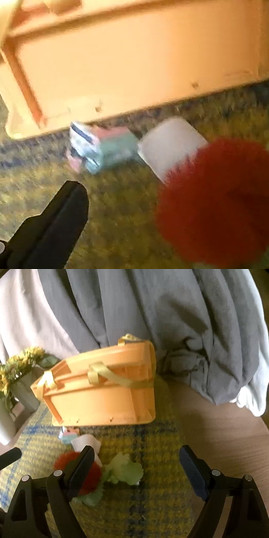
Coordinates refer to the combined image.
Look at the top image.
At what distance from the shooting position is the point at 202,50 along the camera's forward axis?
273mm

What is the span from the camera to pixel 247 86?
0.296 metres

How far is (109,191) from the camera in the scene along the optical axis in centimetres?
24.6

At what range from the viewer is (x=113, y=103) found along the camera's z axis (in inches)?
11.67

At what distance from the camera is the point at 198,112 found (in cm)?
28.6

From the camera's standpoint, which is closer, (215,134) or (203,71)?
(215,134)

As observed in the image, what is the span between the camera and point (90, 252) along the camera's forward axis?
0.212 metres

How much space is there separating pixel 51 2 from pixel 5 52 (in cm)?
5.9

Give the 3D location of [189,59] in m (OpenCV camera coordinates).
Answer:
(0.049, -0.067, 0.279)

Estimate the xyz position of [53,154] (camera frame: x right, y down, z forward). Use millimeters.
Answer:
(-74, 19, 286)

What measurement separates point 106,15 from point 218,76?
12.6cm

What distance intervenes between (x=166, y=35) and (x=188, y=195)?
15.0 centimetres

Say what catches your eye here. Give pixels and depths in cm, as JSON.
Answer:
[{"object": "white tube", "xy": [173, 144], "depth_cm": 22.1}]

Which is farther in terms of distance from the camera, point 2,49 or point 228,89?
point 228,89

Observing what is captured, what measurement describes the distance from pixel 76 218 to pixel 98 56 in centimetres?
18.1

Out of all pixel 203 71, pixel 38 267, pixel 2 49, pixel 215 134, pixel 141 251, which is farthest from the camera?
pixel 203 71

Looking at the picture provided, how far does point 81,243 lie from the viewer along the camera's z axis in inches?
8.61

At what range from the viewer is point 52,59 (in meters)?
0.257
